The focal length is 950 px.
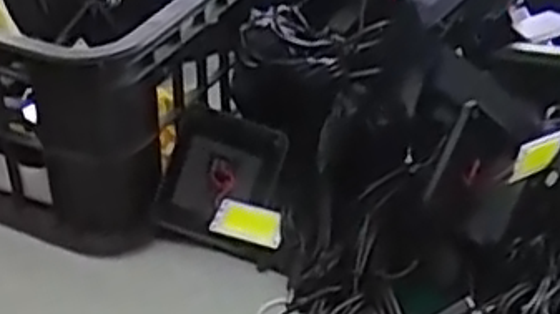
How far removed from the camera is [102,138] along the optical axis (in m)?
0.538

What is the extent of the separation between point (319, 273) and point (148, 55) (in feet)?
0.499

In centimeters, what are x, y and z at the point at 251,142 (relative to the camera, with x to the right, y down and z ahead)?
(-1.8, -0.9, 59.4)

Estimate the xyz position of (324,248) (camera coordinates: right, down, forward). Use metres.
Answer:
(0.025, 0.052, 0.534)

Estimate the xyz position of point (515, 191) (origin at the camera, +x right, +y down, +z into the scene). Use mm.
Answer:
(138, 21, 564)

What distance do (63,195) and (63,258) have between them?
40 millimetres

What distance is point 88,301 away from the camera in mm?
532

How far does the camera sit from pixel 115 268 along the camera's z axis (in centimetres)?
55.0

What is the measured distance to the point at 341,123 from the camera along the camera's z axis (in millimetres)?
592

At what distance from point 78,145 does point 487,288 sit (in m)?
0.244

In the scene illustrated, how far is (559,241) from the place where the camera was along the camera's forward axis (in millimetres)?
559

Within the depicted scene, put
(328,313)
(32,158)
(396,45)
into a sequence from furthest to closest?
1. (396,45)
2. (32,158)
3. (328,313)

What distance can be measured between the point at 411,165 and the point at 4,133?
0.241 metres

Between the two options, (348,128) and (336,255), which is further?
(348,128)

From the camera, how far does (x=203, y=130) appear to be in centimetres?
58.2

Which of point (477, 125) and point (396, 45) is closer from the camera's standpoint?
point (477, 125)

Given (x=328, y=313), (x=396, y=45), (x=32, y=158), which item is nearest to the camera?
(x=328, y=313)

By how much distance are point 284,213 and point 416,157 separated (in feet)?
0.277

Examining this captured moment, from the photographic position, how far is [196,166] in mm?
585

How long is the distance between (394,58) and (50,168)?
0.754 feet

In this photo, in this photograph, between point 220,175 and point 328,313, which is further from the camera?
point 220,175

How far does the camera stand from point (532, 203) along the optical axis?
0.572m

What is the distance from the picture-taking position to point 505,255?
0.544 metres
